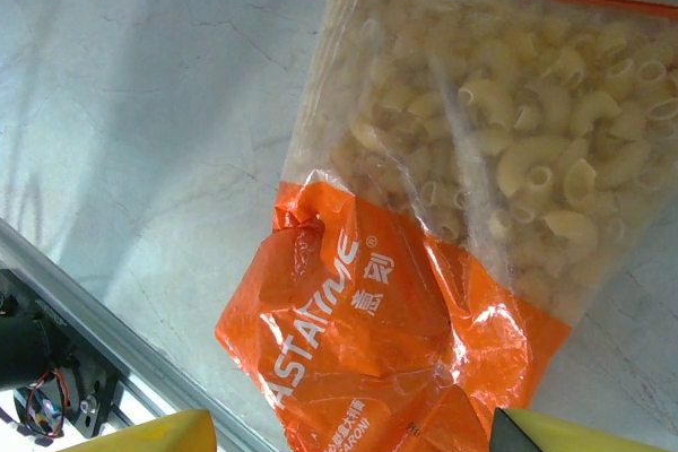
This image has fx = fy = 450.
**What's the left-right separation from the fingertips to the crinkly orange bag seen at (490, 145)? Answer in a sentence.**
I'd say 5.0 centimeters right.

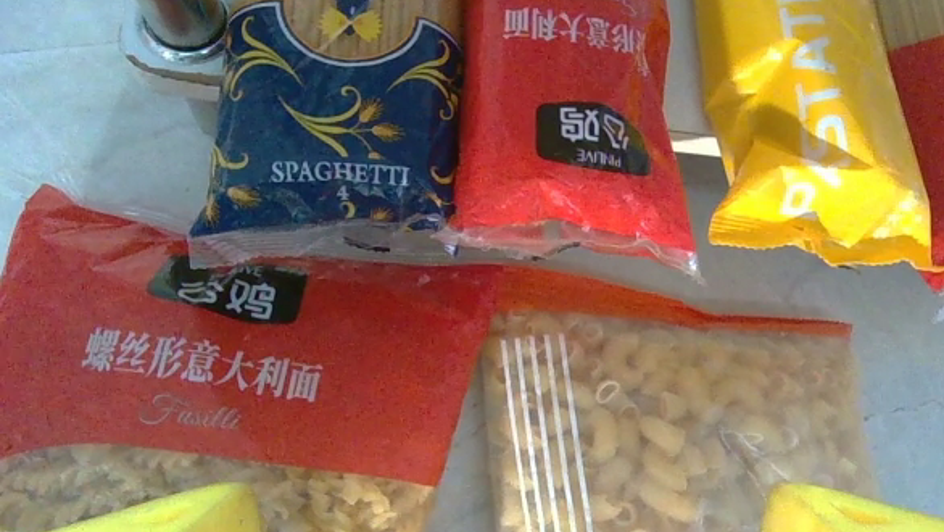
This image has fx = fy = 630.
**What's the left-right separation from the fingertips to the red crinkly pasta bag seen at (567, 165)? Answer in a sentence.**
I'd say 1.8 centimeters right.

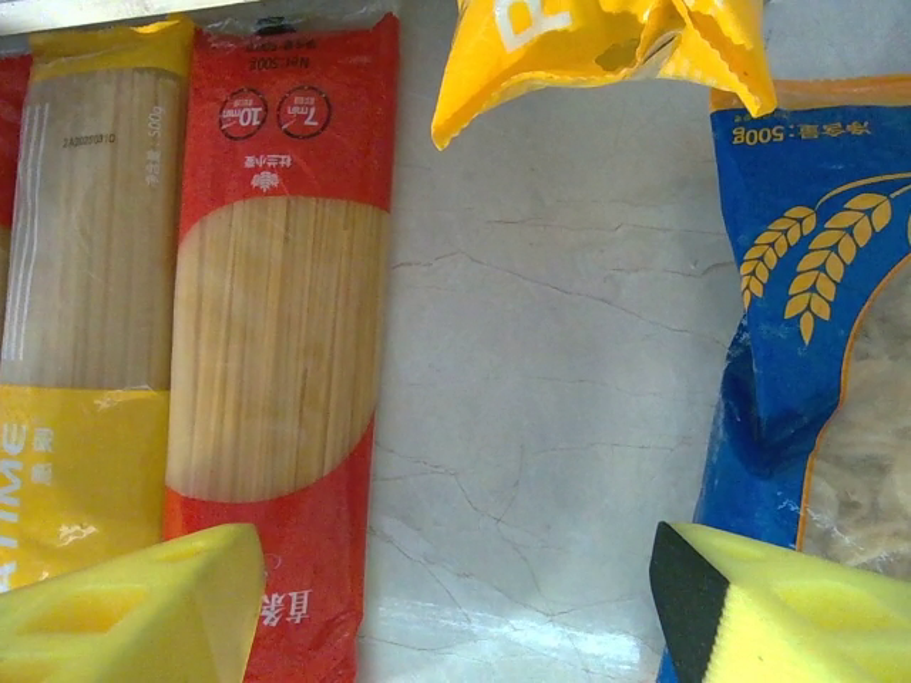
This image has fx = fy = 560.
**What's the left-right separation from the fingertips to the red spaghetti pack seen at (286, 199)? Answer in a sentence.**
I'd say 6.1 centimeters left.

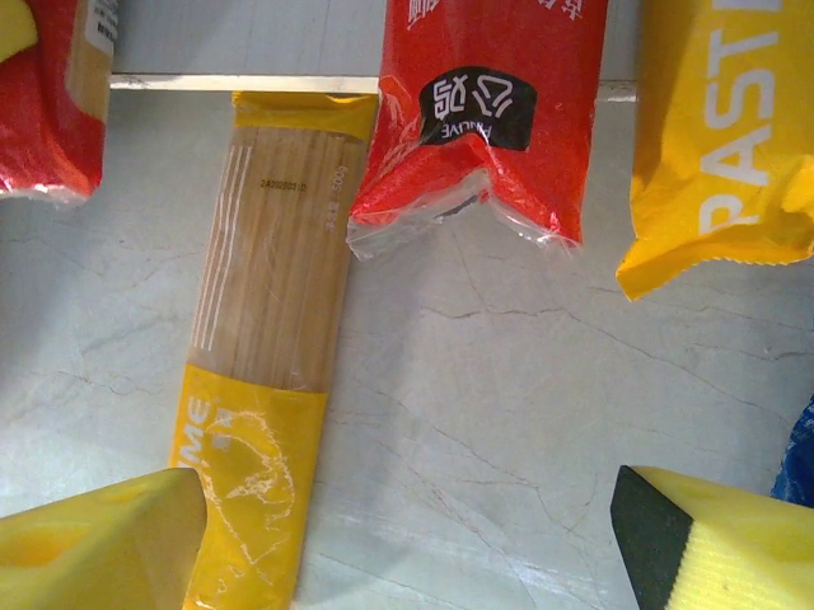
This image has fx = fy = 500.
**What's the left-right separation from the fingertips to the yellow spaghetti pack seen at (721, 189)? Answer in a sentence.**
I'd say 8.2 centimeters right.

